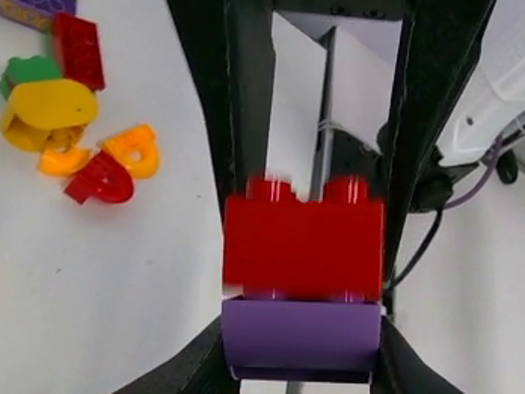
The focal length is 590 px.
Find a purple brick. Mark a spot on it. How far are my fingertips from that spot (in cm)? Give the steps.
Where the fingertips would meet: pixel (304, 326), depth: about 14.9 cm
Purple brick: pixel (300, 338), depth: about 11.8 cm
Ahead = object depth - fingertip depth = 11.8 - 14.9 = -3.1 cm
Right of the fingertips: about 0.0 cm
Down from the fingertips: about -0.1 cm
Straight-line distance = sqrt(ahead^2 + right^2 + down^2) = sqrt((-3.1)^2 + 0.0^2 + (-0.1)^2) = 3.1 cm
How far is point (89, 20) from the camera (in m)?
0.511
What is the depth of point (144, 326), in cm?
42.2
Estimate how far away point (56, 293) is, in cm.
39.0
